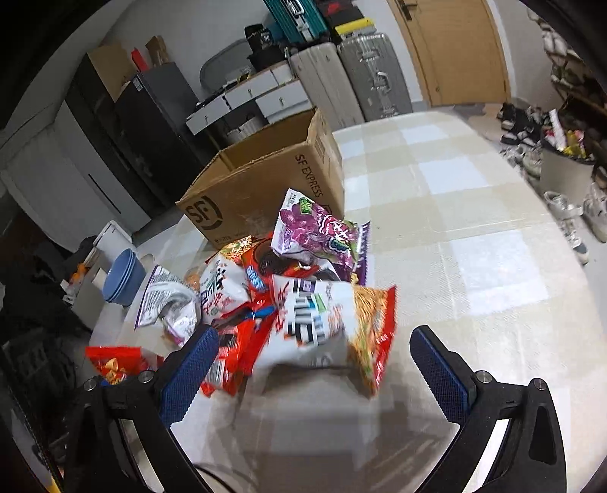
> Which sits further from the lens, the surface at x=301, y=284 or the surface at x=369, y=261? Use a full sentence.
Of the surface at x=369, y=261 and the surface at x=301, y=284, the camera is farther from the surface at x=369, y=261.
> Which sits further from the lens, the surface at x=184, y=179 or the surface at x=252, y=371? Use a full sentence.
Of the surface at x=252, y=371 and the surface at x=184, y=179, the camera is farther from the surface at x=184, y=179.
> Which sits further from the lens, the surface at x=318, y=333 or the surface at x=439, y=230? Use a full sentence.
Of the surface at x=439, y=230 and the surface at x=318, y=333, the camera is farther from the surface at x=439, y=230.
